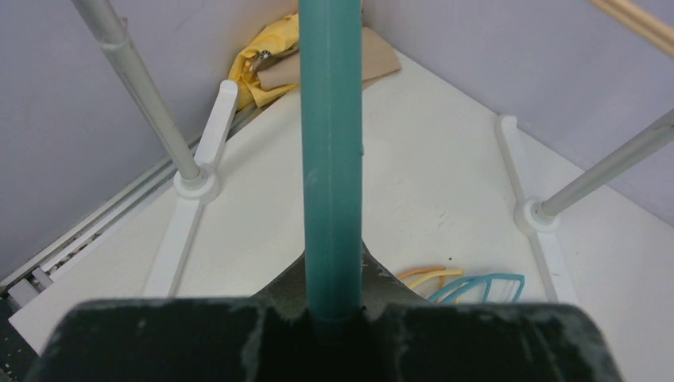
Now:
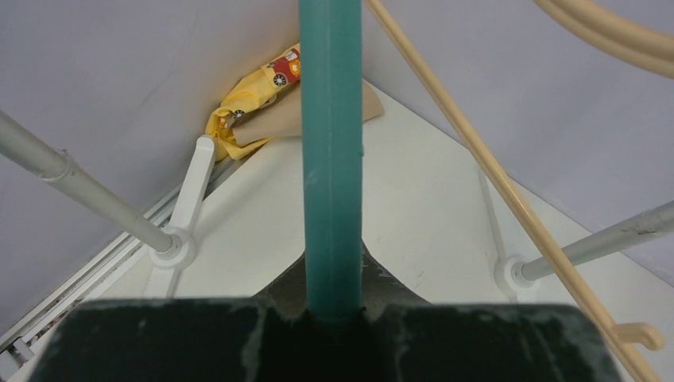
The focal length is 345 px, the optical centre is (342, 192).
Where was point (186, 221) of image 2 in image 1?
[210, 157]
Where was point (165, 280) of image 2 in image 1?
[191, 211]
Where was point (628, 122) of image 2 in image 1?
[645, 55]
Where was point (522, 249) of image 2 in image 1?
[538, 191]
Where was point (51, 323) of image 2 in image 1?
[70, 254]
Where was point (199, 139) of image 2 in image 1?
[223, 82]
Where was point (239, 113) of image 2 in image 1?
[266, 54]
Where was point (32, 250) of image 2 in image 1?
[57, 174]
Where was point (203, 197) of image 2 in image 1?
[226, 138]
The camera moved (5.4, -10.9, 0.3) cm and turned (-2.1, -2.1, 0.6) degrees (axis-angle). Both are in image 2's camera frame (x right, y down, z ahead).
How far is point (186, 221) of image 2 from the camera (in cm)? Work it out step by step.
Same point in image 1: (210, 157)
Lens distortion: small
Corrected for the turn = (210, 157) rotated by (2.1, 2.1, -0.6) degrees = (223, 146)
Shift in y = 146 − 221 = -75 px
Pixels from centre = 146 − 192 = -46 px
Depth = (focal length × move down − pixels from centre × move ahead) ÷ shift = (345 × (-10.9) − (-46) × 0.3) ÷ (-75) = (-3760.5 − (-13.8)) ÷ (-75) = -3746.7 ÷ (-75) = 50.0 cm
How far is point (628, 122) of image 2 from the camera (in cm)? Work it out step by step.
Same point in image 1: (645, 55)
Lens distortion: small
Corrected for the turn = (645, 55) rotated by (2.1, 2.1, -0.6) degrees = (672, 32)
Shift in y = 32 − 122 = -90 px
Pixels from centre = 32 − 192 = -160 px
Depth = (focal length × move down − pixels from centre × move ahead) ÷ shift = (345 × (-10.9) − (-160) × 0.3) ÷ (-90) = (-3760.5 − (-48)) ÷ (-90) = -3712.5 ÷ (-90) = 41.2 cm
